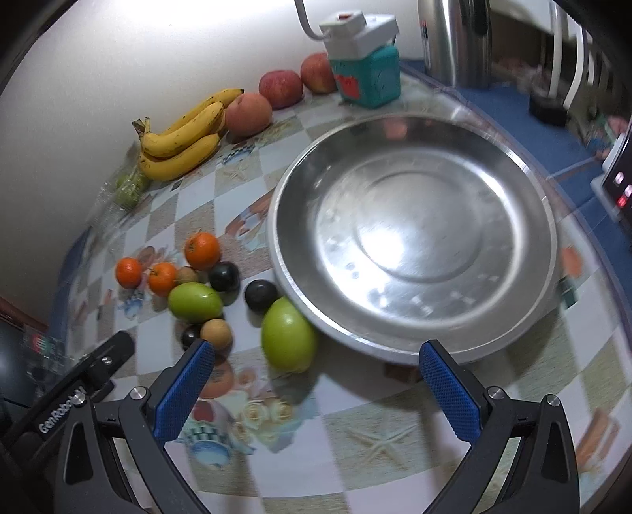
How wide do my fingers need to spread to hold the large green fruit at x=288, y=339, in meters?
In reality, the large green fruit at x=288, y=339 is 0.042 m wide.
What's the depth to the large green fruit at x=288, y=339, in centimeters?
The camera is separated from the large green fruit at x=288, y=339 by 13.9 cm.
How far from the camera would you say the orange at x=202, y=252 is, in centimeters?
The z-distance from the camera to the orange at x=202, y=252 is 20.4 cm.
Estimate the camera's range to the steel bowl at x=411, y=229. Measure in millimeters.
The distance from the camera to the steel bowl at x=411, y=229 is 183 mm.
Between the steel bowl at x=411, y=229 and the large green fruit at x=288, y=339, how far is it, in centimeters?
A string stretched from the large green fruit at x=288, y=339 to the steel bowl at x=411, y=229 would measure 12.7 cm.
